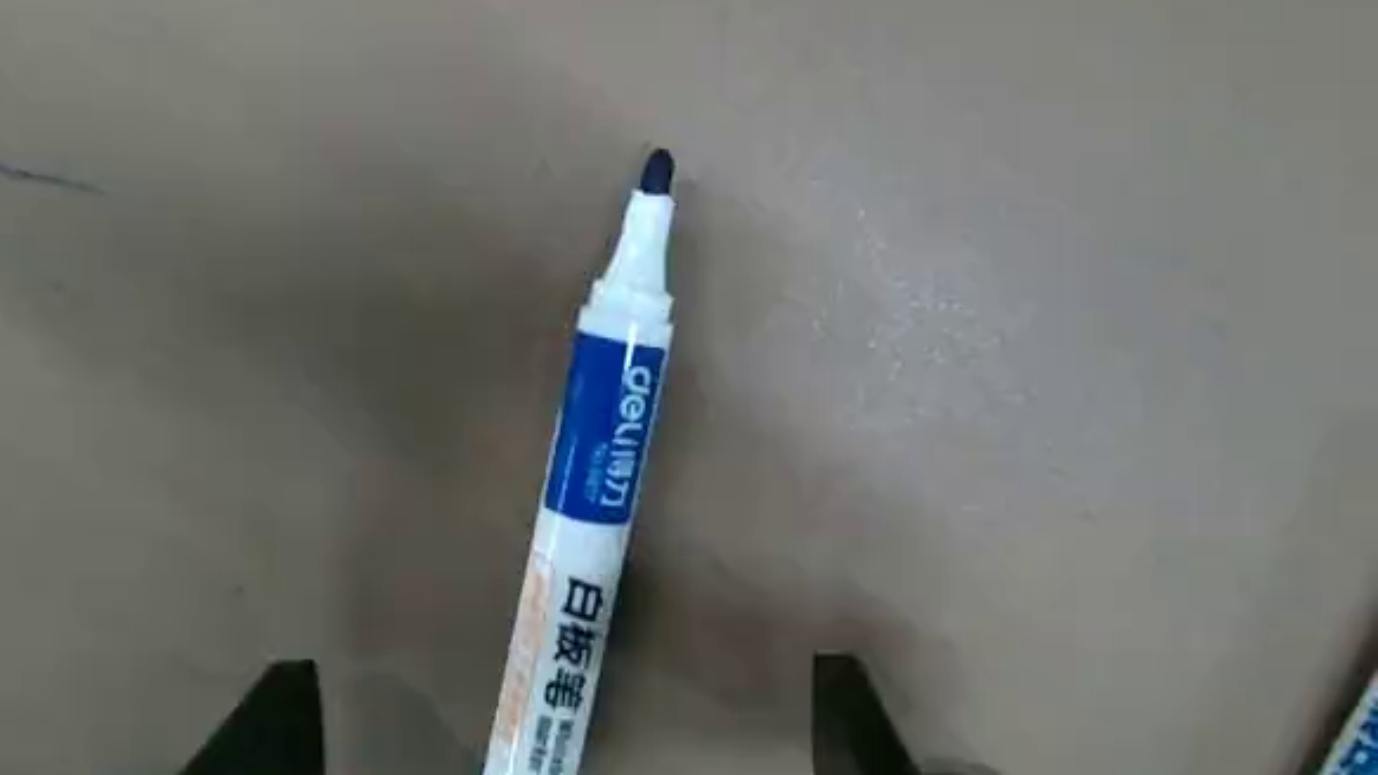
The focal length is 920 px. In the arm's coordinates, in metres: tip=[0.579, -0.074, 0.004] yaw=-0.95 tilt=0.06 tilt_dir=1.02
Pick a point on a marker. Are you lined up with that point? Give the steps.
Marker: pixel (587, 537)
Going straight down, the gripper lands at: (574, 671)
Error right in the image ~ 0.004 m
Error up in the image ~ 0.027 m
Image right, in the arm's axes = (cos(yaw), sin(yaw)) = (cos(-0.95), sin(-0.95)) = (0.582, -0.813)
Image up, in the arm's axes = (-sin(yaw), cos(yaw)) = (0.813, 0.582)
Move = error right * image right + error up * image up = 0.004 * (0.582, -0.813) + 0.027 * (0.813, 0.582) = (0.024, 0.012) m
Goal = tip + move = (0.579, -0.074) + (0.024, 0.012) = (0.603, -0.062) m
Distance to move = sqrt(0.024**2 + 0.012**2) = 0.027 m
Lined up (within 0.02 m)? 0.027 >= 0.02, so no
